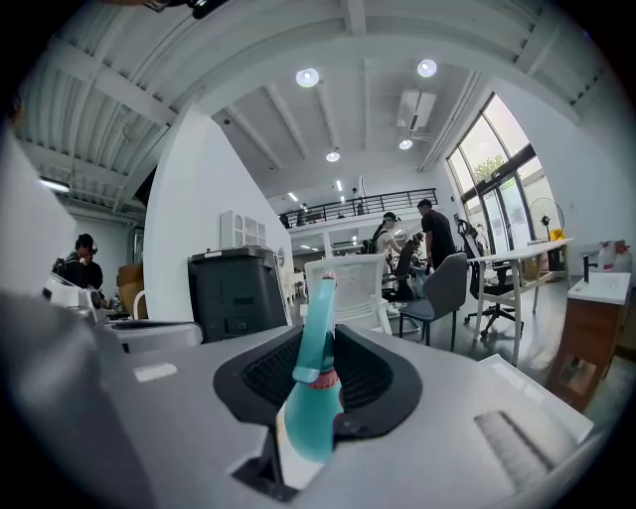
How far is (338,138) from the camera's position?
4.669 meters

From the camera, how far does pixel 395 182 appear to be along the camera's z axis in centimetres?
531.5

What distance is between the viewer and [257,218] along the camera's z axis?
312.0 centimetres

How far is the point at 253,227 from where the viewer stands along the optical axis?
2.693 metres

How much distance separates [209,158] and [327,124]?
402.5 cm

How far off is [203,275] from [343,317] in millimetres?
922

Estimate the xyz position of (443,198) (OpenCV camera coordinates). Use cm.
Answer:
(455.5, -197.1, 440.9)

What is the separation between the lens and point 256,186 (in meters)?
3.318

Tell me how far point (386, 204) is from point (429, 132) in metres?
3.047

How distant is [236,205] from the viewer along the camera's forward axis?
2486mm

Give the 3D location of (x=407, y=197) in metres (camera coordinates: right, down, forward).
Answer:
(3.398, -2.105, 5.105)

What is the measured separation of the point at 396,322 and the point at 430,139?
227.82 inches

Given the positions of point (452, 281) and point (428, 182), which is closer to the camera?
point (452, 281)

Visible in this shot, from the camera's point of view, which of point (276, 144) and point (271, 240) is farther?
point (276, 144)

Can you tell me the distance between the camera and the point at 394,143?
466.3 cm

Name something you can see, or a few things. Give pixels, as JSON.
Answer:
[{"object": "teal spray bottle", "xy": [313, 398]}]

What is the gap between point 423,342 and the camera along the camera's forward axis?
43.45 inches

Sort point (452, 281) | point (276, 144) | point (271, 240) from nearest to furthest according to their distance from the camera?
point (452, 281) < point (271, 240) < point (276, 144)
